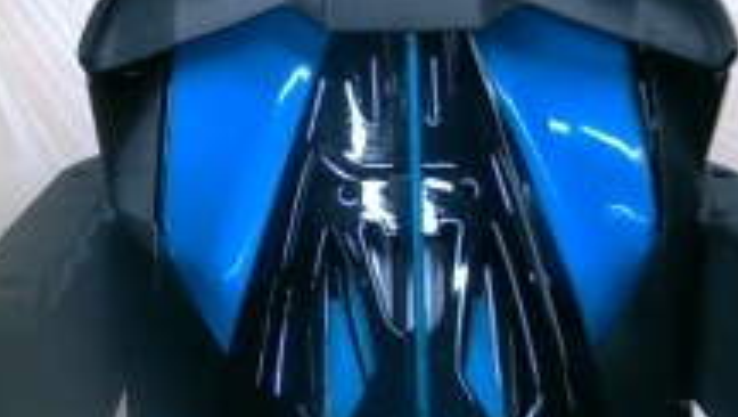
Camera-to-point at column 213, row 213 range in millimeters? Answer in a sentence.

The picture puts the point at column 213, row 213 at a depth of 78 millimeters.

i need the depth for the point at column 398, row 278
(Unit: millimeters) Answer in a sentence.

The point at column 398, row 278 has a depth from the camera of 79 millimeters.

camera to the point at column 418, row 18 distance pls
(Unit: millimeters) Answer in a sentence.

Relative to the camera, the point at column 418, row 18 sits at a depth of 77 millimeters.

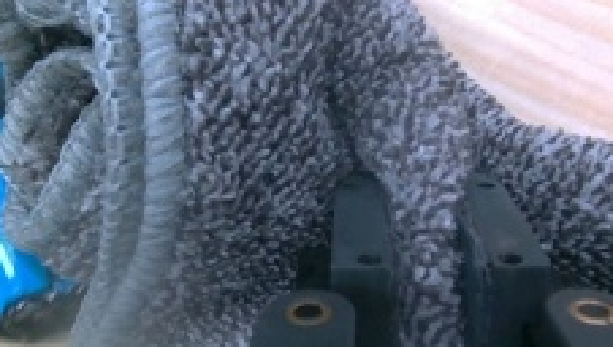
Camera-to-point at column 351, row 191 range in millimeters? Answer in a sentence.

The picture puts the point at column 351, row 191 at a depth of 88 millimeters.

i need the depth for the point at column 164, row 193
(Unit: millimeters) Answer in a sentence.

The point at column 164, row 193 has a depth from the camera of 80 millimeters.

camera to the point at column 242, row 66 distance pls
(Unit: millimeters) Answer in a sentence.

Relative to the camera, the point at column 242, row 66 sits at a depth of 82 millimeters.

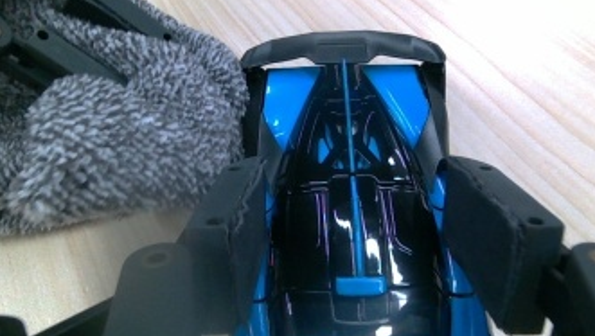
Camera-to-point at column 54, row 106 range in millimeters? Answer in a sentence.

The picture puts the point at column 54, row 106 at a depth of 106 millimeters.

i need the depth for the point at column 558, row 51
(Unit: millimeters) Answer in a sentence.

The point at column 558, row 51 has a depth from the camera of 167 millimeters.

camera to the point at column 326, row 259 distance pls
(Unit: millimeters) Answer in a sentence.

Relative to the camera, the point at column 326, row 259 sits at a depth of 86 millimeters.

